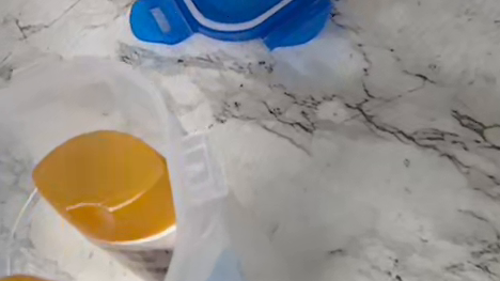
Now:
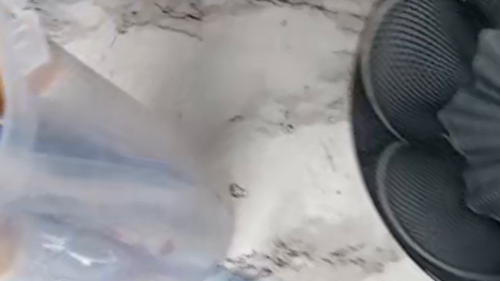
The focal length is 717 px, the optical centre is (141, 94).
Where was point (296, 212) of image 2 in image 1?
out of view
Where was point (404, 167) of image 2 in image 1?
out of view
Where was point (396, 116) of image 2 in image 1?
out of view
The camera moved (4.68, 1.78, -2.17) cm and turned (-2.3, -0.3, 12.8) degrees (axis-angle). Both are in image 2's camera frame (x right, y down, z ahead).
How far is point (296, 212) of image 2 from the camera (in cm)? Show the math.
In image 1: out of view, so can't triangulate
Depth ≈ 27.6 cm
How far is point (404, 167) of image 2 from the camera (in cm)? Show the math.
In image 1: out of view, so can't triangulate
Depth ≈ 21.5 cm
